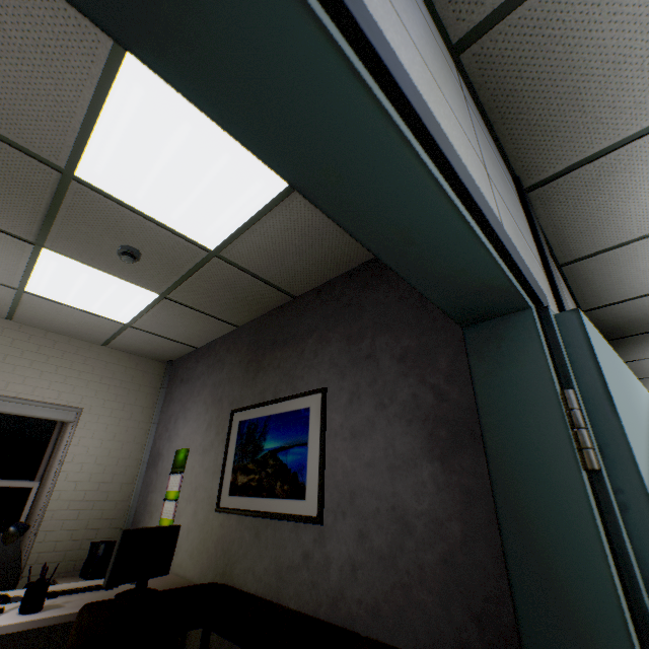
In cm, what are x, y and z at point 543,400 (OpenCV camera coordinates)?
(56, 19, 83)

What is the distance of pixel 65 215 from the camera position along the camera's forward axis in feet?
7.65

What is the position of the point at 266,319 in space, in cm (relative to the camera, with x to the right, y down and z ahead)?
(-62, -5, 347)

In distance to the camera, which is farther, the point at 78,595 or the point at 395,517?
the point at 78,595

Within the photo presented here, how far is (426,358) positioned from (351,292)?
0.93m

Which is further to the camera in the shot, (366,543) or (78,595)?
(78,595)

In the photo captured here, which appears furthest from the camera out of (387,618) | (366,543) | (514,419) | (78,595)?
(78,595)

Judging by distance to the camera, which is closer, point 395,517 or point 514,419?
point 514,419

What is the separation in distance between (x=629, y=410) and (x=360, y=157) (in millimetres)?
1018

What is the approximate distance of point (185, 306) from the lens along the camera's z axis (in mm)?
3459

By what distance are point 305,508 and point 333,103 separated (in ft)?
7.70

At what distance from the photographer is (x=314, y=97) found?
17.7 inches

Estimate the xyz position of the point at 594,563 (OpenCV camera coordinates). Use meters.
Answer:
(0.56, 0.49, 0.67)

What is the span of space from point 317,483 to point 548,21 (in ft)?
8.69

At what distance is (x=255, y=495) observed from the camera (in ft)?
8.54

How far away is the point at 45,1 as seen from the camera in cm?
130

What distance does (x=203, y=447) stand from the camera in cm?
344

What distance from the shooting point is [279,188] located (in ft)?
6.78

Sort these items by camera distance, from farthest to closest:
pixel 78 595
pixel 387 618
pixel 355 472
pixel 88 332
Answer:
pixel 88 332, pixel 78 595, pixel 355 472, pixel 387 618

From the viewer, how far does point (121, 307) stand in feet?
11.5

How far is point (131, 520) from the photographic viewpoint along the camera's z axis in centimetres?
397

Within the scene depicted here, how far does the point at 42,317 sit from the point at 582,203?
530 centimetres

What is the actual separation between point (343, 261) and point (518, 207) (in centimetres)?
132
